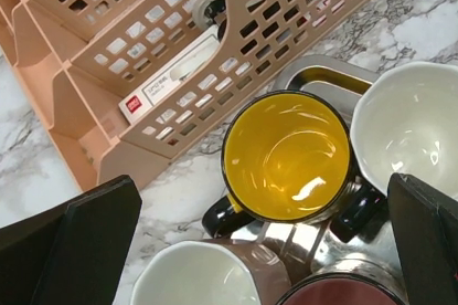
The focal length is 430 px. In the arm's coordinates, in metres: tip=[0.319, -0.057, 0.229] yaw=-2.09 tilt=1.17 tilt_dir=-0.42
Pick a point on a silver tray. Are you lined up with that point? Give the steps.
Silver tray: at (307, 249)
Spot straight below the gripper: (315, 217)
Gap right in the picture ≈ -0.019 m
Gap up in the picture ≈ -0.017 m
Picture right, in the arm's axes = (cos(yaw), sin(yaw)) = (cos(-2.09), sin(-2.09)) = (-0.496, -0.868)
Picture up, in the arm's axes = (-sin(yaw), cos(yaw)) = (0.868, -0.496)
Move = gap right × picture right + gap up × picture up = -0.019 × (-0.496, -0.868) + (-0.017) × (0.868, -0.496) = (-0.005, 0.025) m
Goal = tip + move = (0.319, -0.057) + (-0.005, 0.025) = (0.314, -0.032) m
Distance to move = √((-0.005)² + 0.025²) = 0.025 m
Lined up (within 0.02 m)? 0.025 ≥ 0.02, so no
